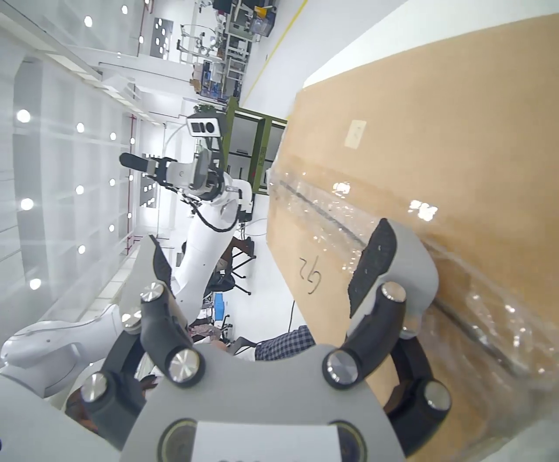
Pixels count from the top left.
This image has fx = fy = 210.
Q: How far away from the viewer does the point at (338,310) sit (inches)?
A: 6.8 in
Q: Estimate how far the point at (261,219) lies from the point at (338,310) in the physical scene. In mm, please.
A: 2943 mm
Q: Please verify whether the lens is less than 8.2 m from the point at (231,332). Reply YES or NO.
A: YES
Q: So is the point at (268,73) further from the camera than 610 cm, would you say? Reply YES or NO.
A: NO
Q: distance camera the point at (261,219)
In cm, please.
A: 310.5 cm
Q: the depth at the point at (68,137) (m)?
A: 3.885 m
